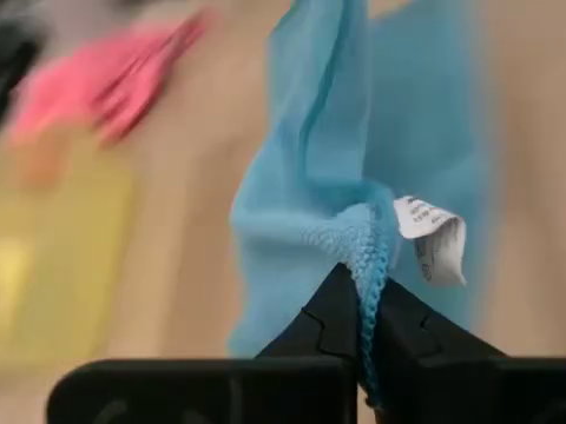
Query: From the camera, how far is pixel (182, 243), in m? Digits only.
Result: 0.297
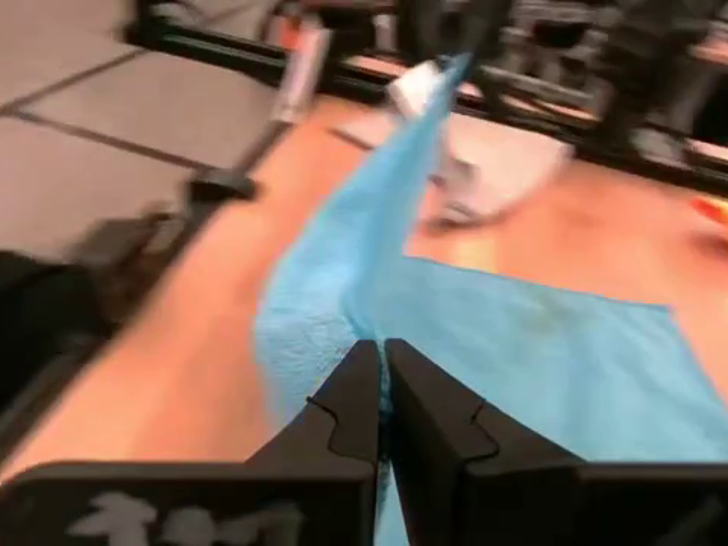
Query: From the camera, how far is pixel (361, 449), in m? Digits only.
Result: 0.061
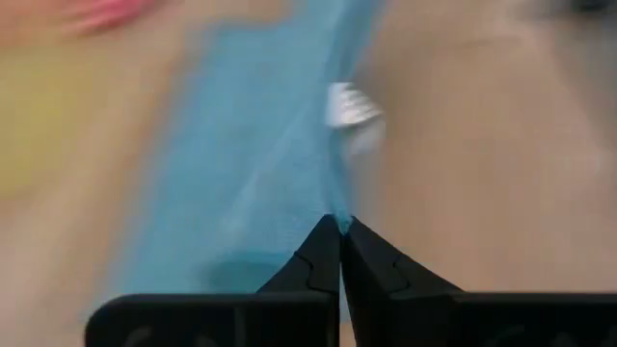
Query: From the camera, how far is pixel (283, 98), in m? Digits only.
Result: 0.271
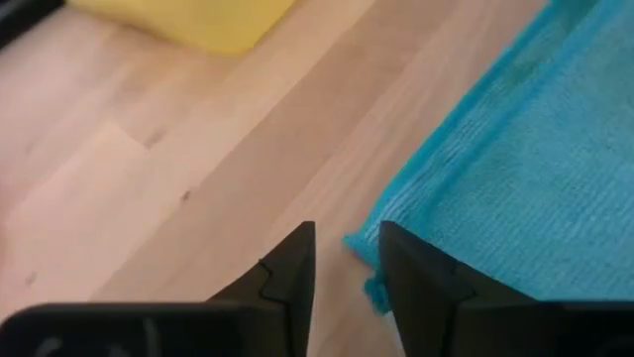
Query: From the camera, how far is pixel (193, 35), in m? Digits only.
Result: 0.206
